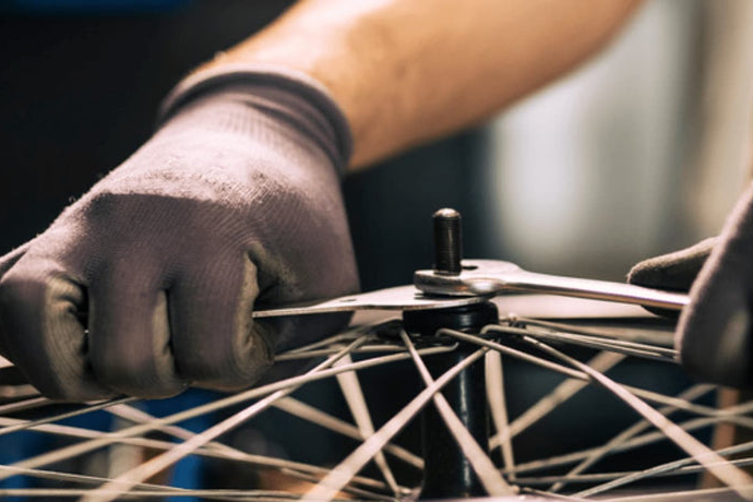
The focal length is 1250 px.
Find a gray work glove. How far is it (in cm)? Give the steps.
Location: (184, 248)
Edge pixels: (27, 375), (345, 124)
Size in pixels = sqrt((345 - 27)^2 + (375 - 124)^2) = 405 px
True size ≈ 17.3 cm
Distance = focal length * true size / size in pixels = 1250 * 17.3 / 405 = 53.4 cm
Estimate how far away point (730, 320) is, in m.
0.43
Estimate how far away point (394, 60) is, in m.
0.83
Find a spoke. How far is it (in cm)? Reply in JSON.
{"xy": [172, 418], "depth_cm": 58.8}
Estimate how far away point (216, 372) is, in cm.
51.8
